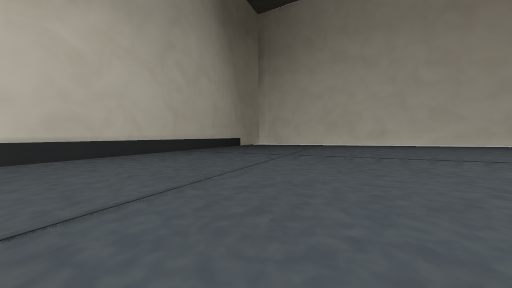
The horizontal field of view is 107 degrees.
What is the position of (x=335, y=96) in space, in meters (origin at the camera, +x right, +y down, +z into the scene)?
(1.687, -1.008, 4.037)

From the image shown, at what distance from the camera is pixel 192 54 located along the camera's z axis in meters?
2.87

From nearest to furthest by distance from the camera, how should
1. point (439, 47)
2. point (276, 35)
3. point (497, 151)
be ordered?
1. point (497, 151)
2. point (439, 47)
3. point (276, 35)

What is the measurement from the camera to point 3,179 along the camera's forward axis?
2.885 ft

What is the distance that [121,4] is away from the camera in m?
1.99

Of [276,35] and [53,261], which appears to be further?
[276,35]

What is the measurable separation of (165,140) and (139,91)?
630 mm

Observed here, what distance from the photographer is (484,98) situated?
9.965 feet

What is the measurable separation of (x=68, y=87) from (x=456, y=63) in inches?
206.75

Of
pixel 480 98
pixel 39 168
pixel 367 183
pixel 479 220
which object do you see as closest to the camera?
pixel 479 220

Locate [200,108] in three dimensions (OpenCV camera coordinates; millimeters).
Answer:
(-884, -565, 3029)

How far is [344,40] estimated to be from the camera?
3917 millimetres

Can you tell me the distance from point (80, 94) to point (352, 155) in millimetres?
2531

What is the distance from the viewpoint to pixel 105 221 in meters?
0.42

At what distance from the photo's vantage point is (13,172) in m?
1.06

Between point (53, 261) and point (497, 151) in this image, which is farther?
point (497, 151)

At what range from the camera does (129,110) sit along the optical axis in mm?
2073

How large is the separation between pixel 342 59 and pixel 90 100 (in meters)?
4.21

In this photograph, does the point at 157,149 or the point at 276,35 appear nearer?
the point at 157,149

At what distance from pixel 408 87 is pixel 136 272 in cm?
452.1

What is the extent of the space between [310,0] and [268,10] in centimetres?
100.3

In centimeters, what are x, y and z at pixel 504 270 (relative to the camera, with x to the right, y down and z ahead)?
(33.9, 17.3, 25.9)

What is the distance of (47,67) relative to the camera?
151.7 centimetres
